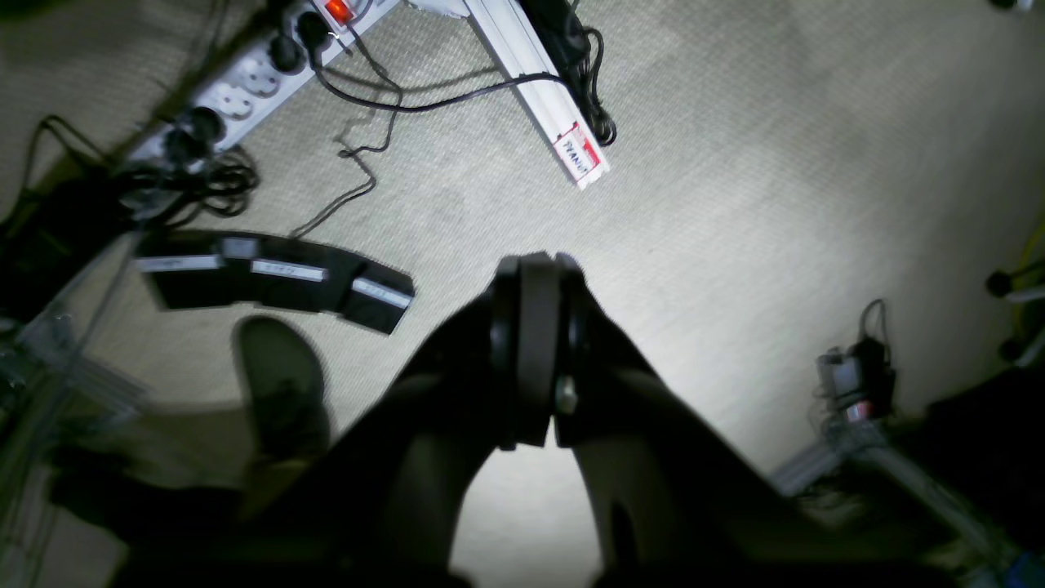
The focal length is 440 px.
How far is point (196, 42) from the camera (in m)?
0.569
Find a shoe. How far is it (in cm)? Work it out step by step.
Position in the image: (281, 368)
Edges: (270, 317), (297, 458)
Size in pixels = √((297 - 270)² + (458 - 317)²) = 144 px
True size ≈ 26.4 cm
Distance from the camera = focal length · true size / size in pixels = 440 · 26.4 / 144 = 80.7 cm
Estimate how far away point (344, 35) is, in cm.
57.4
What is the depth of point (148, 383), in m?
0.779
